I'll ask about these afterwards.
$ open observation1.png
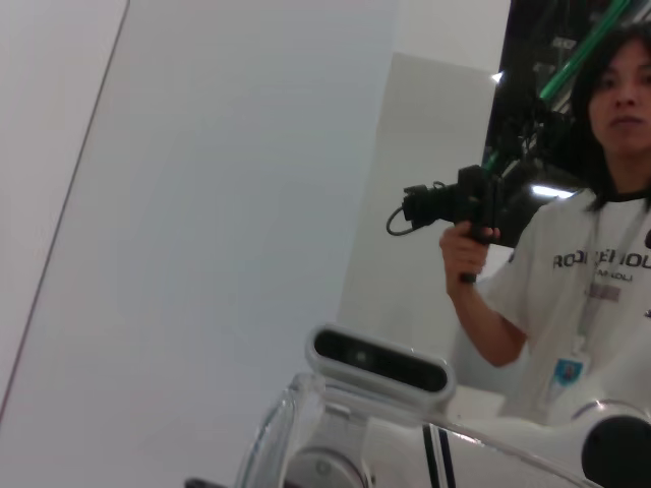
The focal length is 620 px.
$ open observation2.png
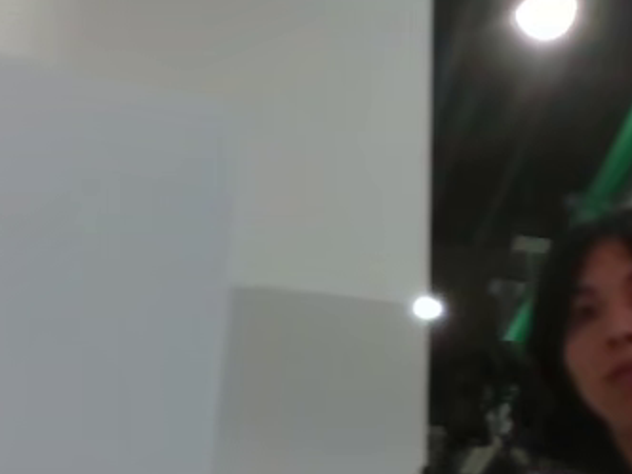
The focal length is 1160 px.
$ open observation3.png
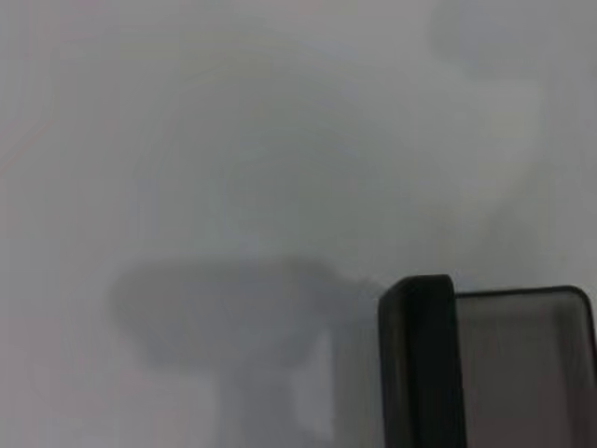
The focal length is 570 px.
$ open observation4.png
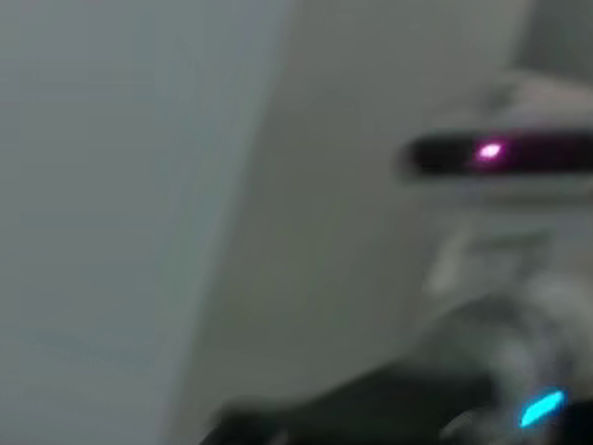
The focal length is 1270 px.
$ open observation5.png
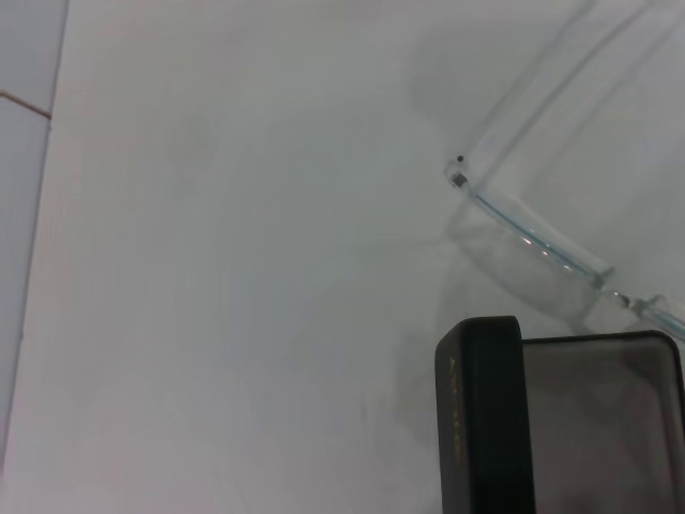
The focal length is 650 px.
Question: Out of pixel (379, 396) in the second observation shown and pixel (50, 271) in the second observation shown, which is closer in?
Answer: It looks like pixel (50, 271) in the second observation shown is nearer.

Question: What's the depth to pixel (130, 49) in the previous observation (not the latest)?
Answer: Close to 773 mm.

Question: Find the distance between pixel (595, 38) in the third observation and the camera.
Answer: Around 261 mm.

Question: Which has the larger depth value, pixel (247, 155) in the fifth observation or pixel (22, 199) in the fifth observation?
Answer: Pixel (22, 199) in the fifth observation, by depth.

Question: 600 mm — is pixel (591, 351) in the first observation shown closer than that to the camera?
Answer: no

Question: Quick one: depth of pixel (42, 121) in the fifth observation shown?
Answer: Close to 427 mm.

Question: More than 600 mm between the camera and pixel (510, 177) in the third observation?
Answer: no

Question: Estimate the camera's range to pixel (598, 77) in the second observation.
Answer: That's 4311 mm.

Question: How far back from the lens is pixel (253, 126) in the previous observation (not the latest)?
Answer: Somewhere near 800 mm.

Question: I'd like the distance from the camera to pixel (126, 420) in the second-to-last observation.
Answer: Roughly 818 mm from the viewpoint.

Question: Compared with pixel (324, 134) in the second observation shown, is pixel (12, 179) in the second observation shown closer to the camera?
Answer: yes

